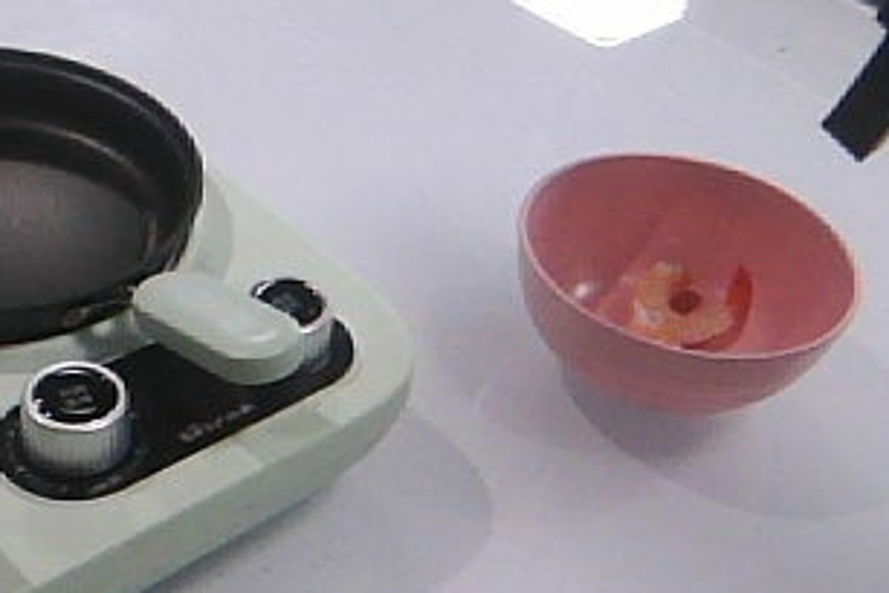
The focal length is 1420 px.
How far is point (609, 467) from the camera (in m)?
0.556
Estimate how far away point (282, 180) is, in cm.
67.4
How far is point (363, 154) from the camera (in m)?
0.698
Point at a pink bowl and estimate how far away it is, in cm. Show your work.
Position in the image: (615, 215)
Opposite edges: (522, 284), (858, 284)
Size in the image = 858 - 522 = 336 px
Actual size ≈ 13.6 cm
Depth = focal length * actual size / size in the image = 1420 * 13.6 / 336 = 57.5 cm
